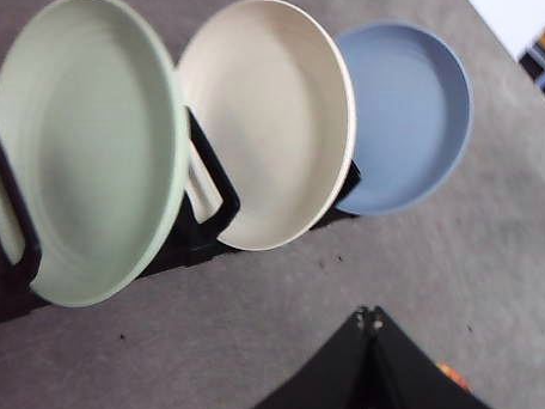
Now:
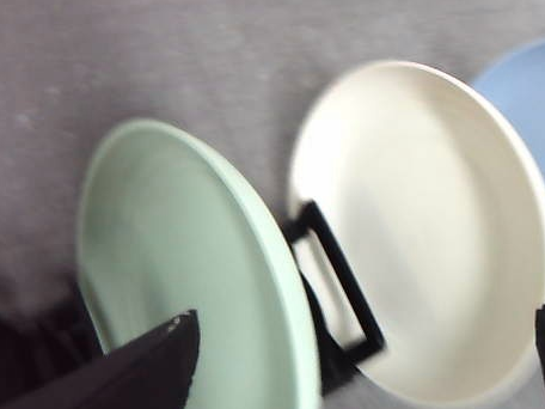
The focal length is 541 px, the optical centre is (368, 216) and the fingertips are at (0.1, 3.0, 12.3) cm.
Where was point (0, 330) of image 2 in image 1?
out of view
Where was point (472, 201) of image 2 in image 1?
[307, 102]
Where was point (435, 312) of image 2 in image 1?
[278, 187]
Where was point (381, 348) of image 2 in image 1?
[237, 209]
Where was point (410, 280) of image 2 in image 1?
[260, 168]
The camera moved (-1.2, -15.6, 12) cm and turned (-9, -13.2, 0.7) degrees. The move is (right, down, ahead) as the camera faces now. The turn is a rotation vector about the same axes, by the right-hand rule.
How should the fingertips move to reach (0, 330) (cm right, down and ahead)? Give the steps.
In image 1: out of view, so can't triangulate
Depth by eye ≈ 29.5 cm
Right of the camera ≈ -19.9 cm
Down from the camera ≈ 6.2 cm
From the fingertips = (right, down, depth) - fingertips = (-19.9, 6.2, 29.5) - (0.1, 3.0, 12.3) = (-20.0, 3.2, 17.2) cm
Between the fingers? no
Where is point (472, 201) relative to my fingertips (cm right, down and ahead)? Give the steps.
In image 1: (307, 102)
Lens distortion: small
With the camera's turn undone = (307, 102) rotated by (9, 13.2, -0.7) degrees = (431, 9)
Disparity in y = 9 - 201 = -192 px
Pixels from centre = 9 - 216 = -207 px
Depth = (focal length × move down - pixels from centre × move ahead) / disparity = (541 × (-15.6) - (-207) × 12) / (-192) = (-8439.6 - (-2484)) / (-192) = -5955.6 / (-192) = 31.0 cm
Right of the camera = (x - centre x) × depth / focal length = (472 - 368) × 31.0 / 541 = 6.0 cm
Down from the camera = (y - centre y) × depth / focal length = (201 - 216) × 31.0 / 541 = -0.9 cm
From the fingertips = (right, down, depth) - fingertips = (6.0, -0.9, 31.0) - (0.1, 3.0, 12.3) = (5.9, -3.9, 18.7) cm
Between the fingers? no
